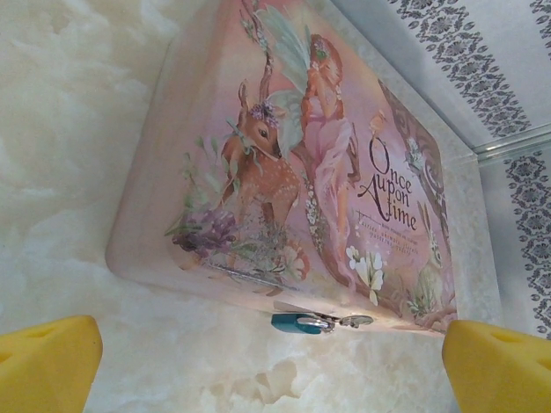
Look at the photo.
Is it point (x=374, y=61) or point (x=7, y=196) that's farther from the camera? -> point (x=374, y=61)
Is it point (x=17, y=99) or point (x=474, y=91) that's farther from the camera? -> point (x=474, y=91)
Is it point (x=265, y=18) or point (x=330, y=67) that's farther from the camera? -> point (x=330, y=67)
